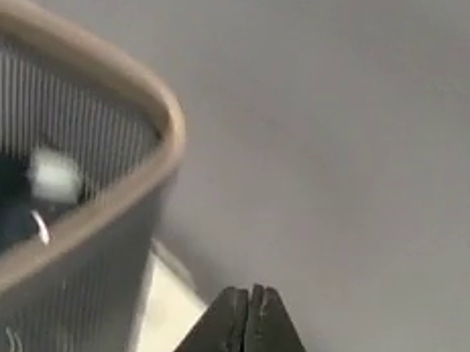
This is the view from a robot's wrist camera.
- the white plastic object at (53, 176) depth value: 55 cm
